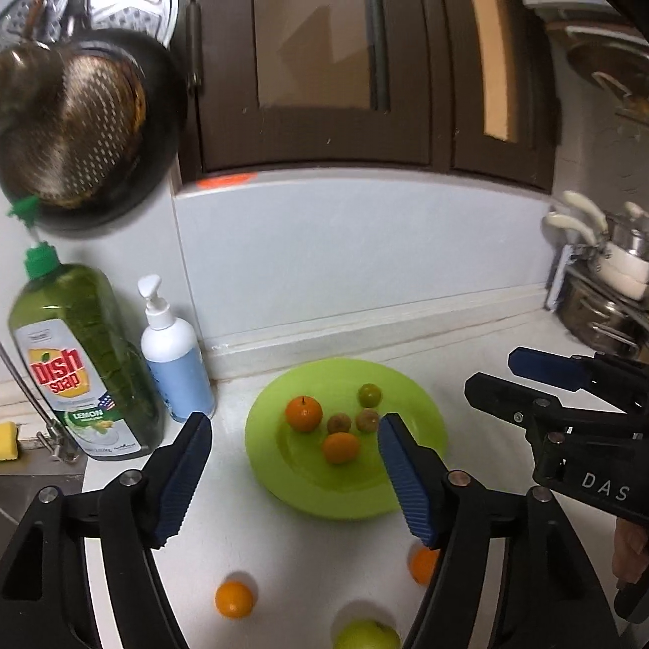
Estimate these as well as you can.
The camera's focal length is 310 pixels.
Q: Determine the physical width of the small orange seen at column 341, row 447. [millimeters]
A: 39 millimetres
Q: The small orange seen at column 341, row 447 or the green dish-soap bottle, farther from camera?
A: The small orange
Q: Quick check: how far is the green plate seen at column 288, row 463 from the small orange seen at column 341, row 447? [millimeters]
A: 58 millimetres
